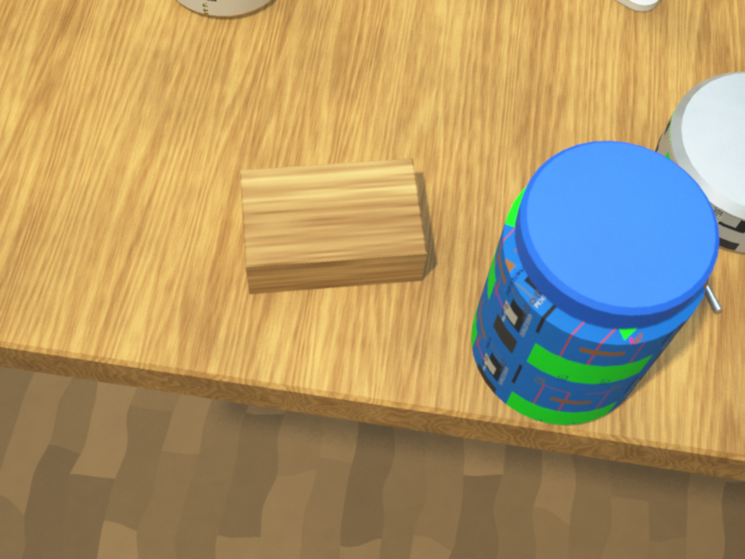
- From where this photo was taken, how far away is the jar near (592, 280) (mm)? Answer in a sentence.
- The estimated depth of the jar near (592, 280) from the camera is 342 mm.
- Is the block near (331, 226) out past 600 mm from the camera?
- No.
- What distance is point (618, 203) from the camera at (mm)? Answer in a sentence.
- The camera sees point (618, 203) at a depth of 356 mm.
